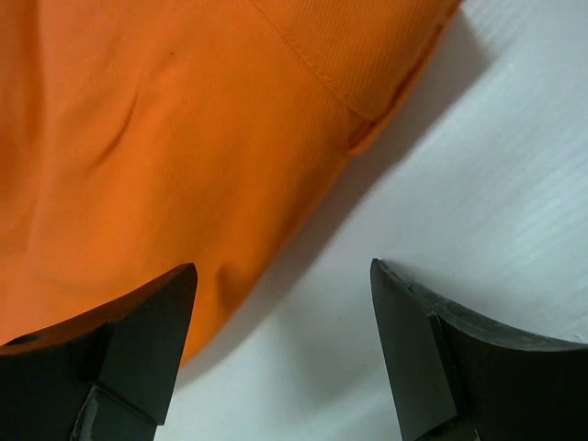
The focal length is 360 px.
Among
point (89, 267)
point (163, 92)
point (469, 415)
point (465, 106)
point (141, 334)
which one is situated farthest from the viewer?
point (89, 267)

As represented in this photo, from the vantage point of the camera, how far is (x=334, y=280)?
16.0 centimetres

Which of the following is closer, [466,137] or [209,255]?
[466,137]

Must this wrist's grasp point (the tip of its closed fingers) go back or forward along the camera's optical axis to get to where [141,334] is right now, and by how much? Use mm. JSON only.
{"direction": "back", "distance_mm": 53}

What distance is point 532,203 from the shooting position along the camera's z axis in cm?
11.9

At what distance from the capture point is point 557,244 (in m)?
0.117

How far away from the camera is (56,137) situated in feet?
0.620

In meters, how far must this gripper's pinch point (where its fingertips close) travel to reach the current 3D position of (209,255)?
0.033

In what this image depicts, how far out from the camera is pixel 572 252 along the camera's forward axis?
0.115 metres

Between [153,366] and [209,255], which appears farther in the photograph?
[209,255]

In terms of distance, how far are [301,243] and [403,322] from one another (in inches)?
2.73

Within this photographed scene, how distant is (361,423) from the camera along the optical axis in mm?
163

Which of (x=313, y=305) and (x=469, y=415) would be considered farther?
(x=313, y=305)

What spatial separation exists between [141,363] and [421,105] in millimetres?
124

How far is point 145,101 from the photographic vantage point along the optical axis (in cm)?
16.0

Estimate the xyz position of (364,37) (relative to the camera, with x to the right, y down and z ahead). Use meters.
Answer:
(0.020, -0.054, 0.105)

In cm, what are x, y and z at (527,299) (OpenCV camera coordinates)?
(7.9, 2.6, 12.3)

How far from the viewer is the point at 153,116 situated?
6.14 inches

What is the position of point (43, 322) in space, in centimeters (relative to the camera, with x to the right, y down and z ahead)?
(-16.4, 6.5, 23.4)

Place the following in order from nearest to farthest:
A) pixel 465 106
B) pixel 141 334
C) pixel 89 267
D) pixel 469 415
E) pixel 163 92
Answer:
pixel 469 415 < pixel 141 334 < pixel 465 106 < pixel 163 92 < pixel 89 267

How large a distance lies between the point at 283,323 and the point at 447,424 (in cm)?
10.9

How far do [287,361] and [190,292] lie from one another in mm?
68

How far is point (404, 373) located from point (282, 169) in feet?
0.251

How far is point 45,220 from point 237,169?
13.6cm

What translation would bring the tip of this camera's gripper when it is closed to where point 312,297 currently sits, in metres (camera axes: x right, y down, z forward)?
(0.013, 0.015, 0.018)

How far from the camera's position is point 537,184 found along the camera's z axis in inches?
4.61

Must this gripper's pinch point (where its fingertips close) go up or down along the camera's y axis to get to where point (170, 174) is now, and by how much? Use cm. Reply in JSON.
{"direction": "up", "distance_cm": 4.0}
